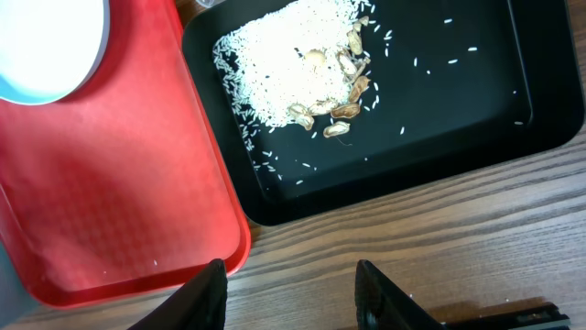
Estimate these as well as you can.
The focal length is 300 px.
offset from gripper axis to the black tray at x=511, y=83 - Right by 183 mm and up by 30 mm
the black tray at x=511, y=83 forward offset from the gripper tips along the tool axis - 180 mm
